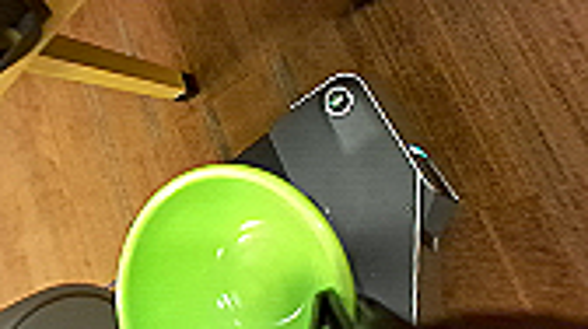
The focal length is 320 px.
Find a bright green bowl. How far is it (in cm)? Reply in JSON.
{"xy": [232, 257], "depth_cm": 16.5}
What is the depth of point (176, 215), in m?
0.151
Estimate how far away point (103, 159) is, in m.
1.450
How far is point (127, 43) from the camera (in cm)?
131.8
